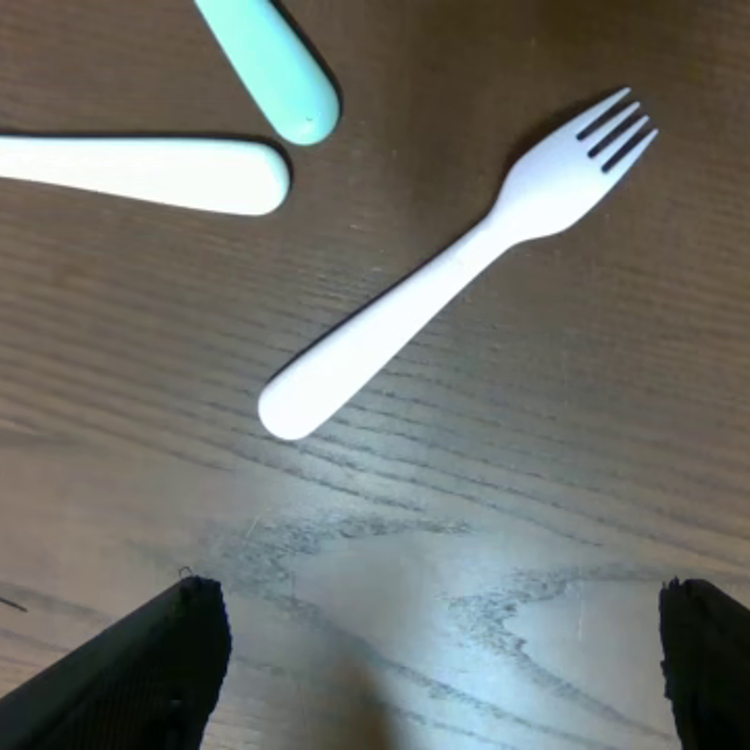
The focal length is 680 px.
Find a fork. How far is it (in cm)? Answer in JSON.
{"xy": [571, 167], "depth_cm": 20.6}
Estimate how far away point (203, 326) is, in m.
0.230
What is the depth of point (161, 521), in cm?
24.7
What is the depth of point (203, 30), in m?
0.208
